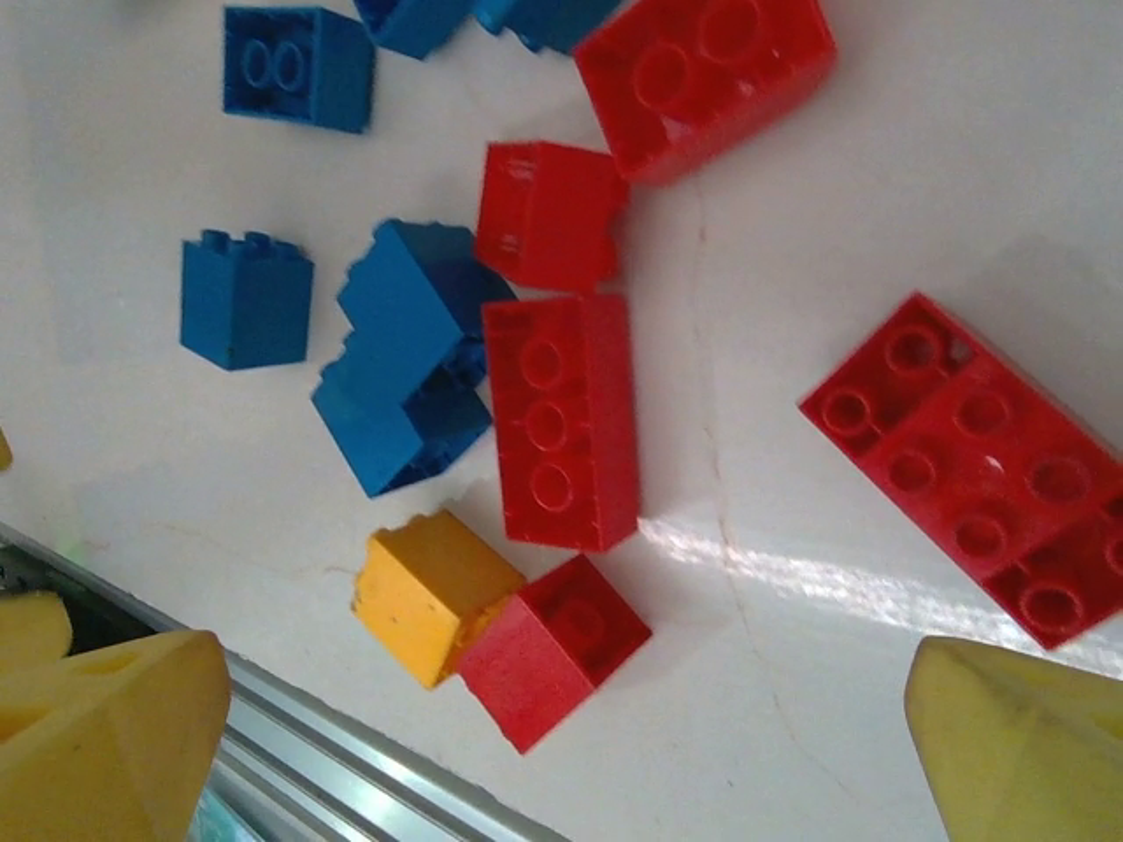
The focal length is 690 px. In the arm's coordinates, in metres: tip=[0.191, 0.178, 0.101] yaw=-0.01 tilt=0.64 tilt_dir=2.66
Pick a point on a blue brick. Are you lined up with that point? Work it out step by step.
Blue brick: pixel (302, 60)
Where the gripper would land if lowered vertically: (770, 502)
Gap right in the image ≈ -0.138 m
Gap up in the image ≈ 0.116 m
Image right, in the arm's axes = (cos(yaw), sin(yaw)) = (cos(-0.01), sin(-0.01)) = (1.000, -0.010)
Image up, in the arm's axes = (-sin(yaw), cos(yaw)) = (0.010, 1.000)
Move = gap right × image right + gap up × image up = -0.138 × (1.000, -0.010) + 0.116 × (0.010, 1.000) = (-0.137, 0.117) m
Goal = tip + move = (0.191, 0.178) + (-0.137, 0.117) = (0.054, 0.295) m
Distance to move = √((-0.137)² + 0.117²) = 0.180 m
Lined up (within 0.02 m)? 0.180 ≥ 0.02, so no
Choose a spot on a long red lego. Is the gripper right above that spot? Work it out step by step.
Long red lego: pixel (558, 351)
Where the gripper would land if lowered vertically: (770, 502)
Gap right in the image ≈ -0.048 m
Gap up in the image ≈ 0.035 m
Image right, in the arm's axes = (cos(yaw), sin(yaw)) = (cos(-0.01), sin(-0.01)) = (1.000, -0.010)
Image up, in the arm's axes = (-sin(yaw), cos(yaw)) = (0.010, 1.000)
Move = gap right × image right + gap up × image up = -0.048 × (1.000, -0.010) + 0.035 × (0.010, 1.000) = (-0.048, 0.035) m
Goal = tip + move = (0.191, 0.178) + (-0.048, 0.035) = (0.143, 0.213) m
Distance to move = √((-0.048)² + 0.035²) = 0.059 m
Lined up (within 0.02 m)? 0.059 ≥ 0.02, so no
